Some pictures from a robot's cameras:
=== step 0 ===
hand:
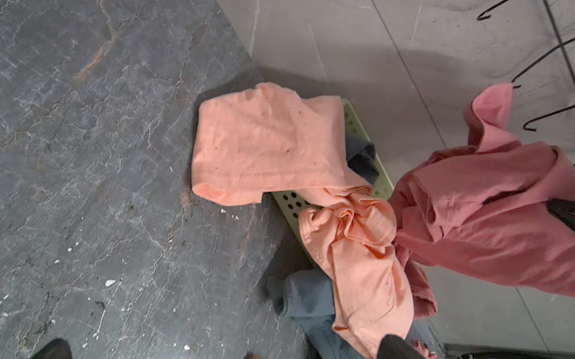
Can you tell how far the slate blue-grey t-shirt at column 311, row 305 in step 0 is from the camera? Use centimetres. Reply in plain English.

The camera is 39 centimetres from the slate blue-grey t-shirt at column 311, row 305 in step 0.

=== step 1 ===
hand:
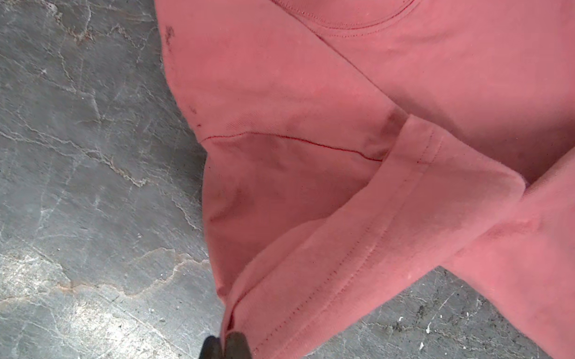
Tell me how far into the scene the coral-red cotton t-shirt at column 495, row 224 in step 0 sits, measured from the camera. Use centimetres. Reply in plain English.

It's 37 centimetres away.

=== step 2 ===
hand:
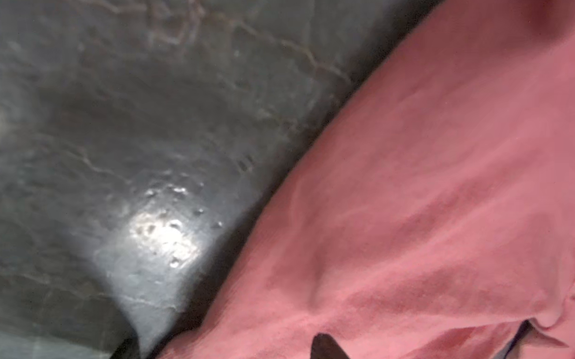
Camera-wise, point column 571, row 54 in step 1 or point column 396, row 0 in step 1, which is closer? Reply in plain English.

The nearer one is point column 396, row 0 in step 1.

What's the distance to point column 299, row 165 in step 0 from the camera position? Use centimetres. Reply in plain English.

I'd estimate 40 centimetres.

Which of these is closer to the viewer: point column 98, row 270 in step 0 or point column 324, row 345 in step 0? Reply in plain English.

Should be point column 98, row 270 in step 0.

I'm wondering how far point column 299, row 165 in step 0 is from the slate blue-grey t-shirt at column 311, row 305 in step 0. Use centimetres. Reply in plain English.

About 16 centimetres apart.

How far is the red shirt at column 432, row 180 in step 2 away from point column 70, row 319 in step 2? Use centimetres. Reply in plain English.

10 centimetres

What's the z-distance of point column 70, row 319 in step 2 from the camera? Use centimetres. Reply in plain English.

That's 7 centimetres.

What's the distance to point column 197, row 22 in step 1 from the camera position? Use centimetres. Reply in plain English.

It's roughly 17 centimetres from the lens.

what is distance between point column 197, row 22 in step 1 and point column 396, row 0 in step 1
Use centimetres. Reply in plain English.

Roughly 13 centimetres in a straight line.

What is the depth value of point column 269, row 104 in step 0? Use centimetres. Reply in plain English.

About 44 centimetres from the camera.

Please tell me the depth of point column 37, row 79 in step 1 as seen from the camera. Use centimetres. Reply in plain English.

It's 14 centimetres away.

